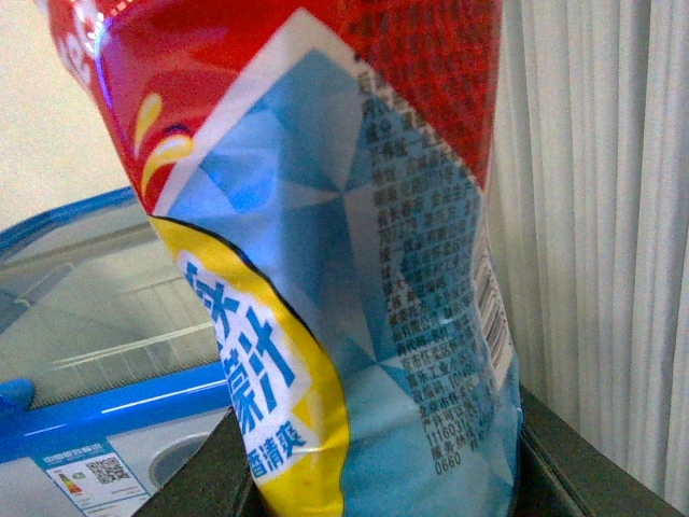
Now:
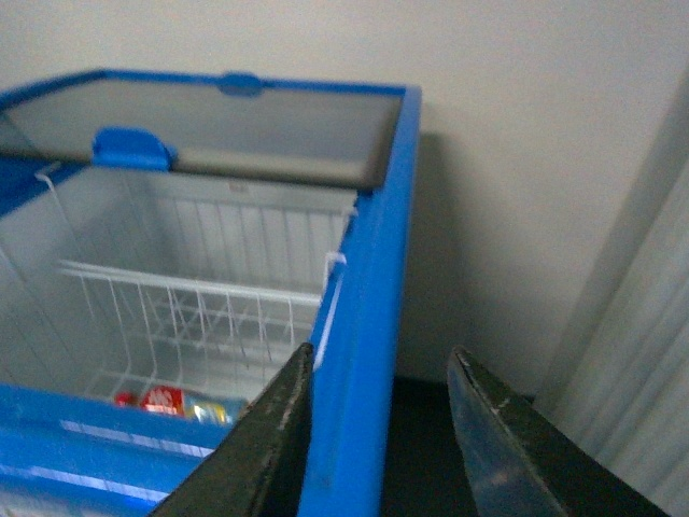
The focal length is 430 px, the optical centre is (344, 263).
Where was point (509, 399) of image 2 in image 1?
on the gripper
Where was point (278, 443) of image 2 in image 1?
on the gripper
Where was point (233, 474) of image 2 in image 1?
on the gripper
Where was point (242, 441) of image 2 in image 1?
on the gripper
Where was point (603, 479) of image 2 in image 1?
on the gripper
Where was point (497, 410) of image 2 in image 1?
on the gripper
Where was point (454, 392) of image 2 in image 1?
on the gripper
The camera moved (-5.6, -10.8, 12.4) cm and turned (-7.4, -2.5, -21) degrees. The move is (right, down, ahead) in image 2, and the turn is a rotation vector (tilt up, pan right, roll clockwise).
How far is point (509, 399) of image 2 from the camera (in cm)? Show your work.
Same point in image 1: it moves with the camera, so can't triangulate
Depth by eye ≈ 7.8 cm
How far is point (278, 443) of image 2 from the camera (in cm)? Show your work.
Same point in image 1: it moves with the camera, so can't triangulate
Depth by eye ≈ 6.9 cm
